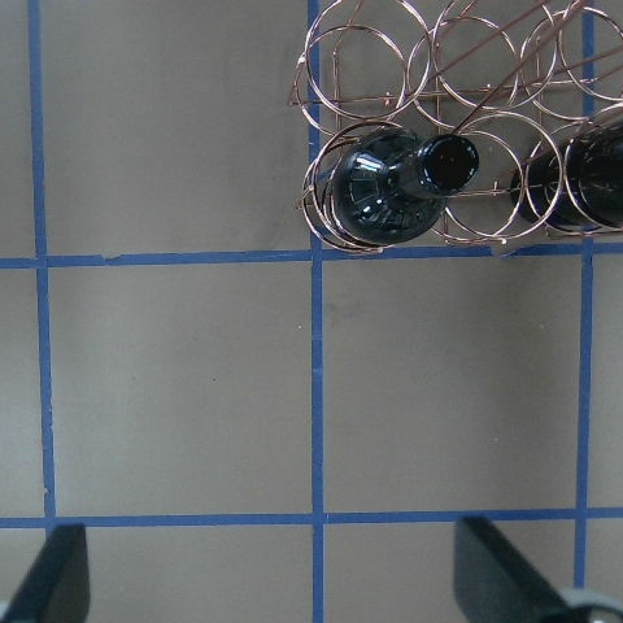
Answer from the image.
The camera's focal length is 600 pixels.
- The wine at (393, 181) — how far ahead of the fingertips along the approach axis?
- About 187 millimetres.
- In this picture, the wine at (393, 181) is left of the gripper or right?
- Right, as far as I can tell.
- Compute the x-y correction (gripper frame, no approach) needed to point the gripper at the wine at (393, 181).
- Move the gripper 83 millimetres to the right and 115 millimetres up.
